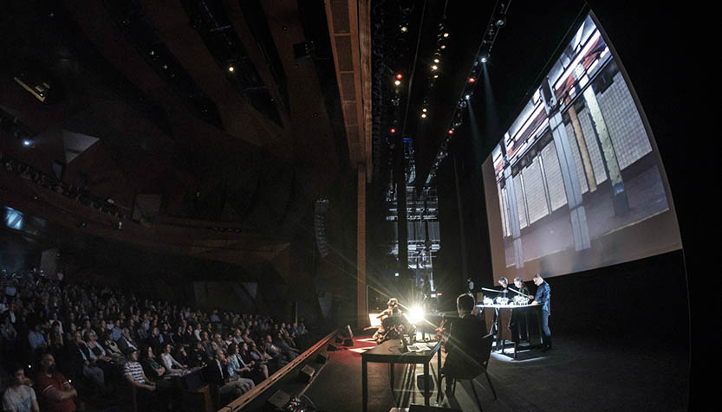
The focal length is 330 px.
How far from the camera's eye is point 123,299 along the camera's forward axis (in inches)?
381

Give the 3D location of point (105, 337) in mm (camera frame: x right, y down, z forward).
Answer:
(-4537, 2330, 5781)

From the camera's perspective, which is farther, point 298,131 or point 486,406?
point 298,131

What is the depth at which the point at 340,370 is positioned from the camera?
519 cm

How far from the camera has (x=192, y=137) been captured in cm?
939

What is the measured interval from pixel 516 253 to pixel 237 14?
6.79m

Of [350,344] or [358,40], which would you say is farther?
[350,344]

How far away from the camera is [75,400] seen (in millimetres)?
3959

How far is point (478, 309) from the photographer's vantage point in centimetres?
718

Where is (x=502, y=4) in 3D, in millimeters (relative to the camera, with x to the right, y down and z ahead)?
(2338, -3334, 5391)

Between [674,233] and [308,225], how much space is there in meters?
9.52

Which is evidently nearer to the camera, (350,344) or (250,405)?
(250,405)

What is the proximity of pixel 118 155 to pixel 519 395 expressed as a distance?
37.1 feet

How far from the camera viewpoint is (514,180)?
21.4 ft

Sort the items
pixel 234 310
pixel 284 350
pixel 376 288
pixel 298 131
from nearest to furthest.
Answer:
pixel 284 350 < pixel 298 131 < pixel 234 310 < pixel 376 288

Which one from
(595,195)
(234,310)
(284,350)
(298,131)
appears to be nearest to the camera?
(595,195)

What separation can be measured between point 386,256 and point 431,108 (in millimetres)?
9834

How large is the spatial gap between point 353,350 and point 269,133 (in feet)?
19.4

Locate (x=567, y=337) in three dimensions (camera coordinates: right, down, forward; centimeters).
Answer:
(391, 249, 618)

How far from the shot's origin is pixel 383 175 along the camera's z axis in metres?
12.9

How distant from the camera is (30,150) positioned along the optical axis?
7941mm

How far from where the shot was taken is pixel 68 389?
3707 mm

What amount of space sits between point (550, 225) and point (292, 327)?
6.86m
